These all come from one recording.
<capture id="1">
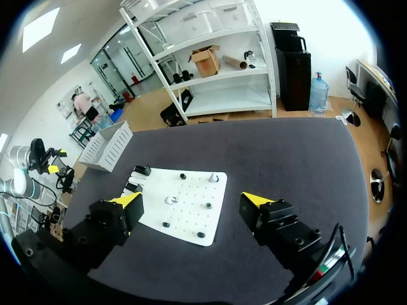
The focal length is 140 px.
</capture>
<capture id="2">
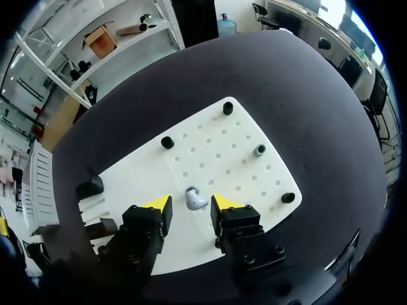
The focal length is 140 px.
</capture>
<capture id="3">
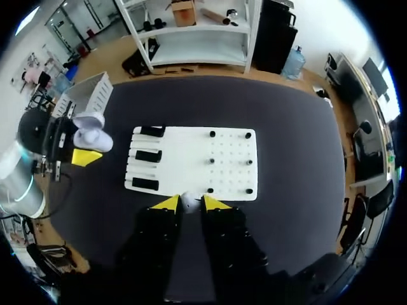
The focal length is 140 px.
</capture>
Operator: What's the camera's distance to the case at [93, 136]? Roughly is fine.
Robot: 11 cm
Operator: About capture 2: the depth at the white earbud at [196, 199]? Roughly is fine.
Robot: 10 cm
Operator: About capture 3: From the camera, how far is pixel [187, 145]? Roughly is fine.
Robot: 30 cm
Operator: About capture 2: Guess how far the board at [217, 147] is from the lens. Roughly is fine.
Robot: 15 cm
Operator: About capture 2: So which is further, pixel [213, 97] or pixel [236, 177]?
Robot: pixel [213, 97]
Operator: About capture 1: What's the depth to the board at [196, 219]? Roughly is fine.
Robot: 24 cm
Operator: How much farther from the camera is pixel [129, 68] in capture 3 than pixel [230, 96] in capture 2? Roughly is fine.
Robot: 114 cm
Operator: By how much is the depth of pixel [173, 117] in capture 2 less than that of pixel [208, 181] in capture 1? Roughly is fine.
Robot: 11 cm
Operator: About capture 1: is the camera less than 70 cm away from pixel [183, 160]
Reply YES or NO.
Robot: YES
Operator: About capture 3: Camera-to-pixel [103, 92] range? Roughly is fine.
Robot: 34 cm
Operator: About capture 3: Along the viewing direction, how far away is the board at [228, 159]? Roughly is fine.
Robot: 28 cm
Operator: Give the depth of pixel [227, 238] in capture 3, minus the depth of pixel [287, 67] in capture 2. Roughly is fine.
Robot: -11 cm
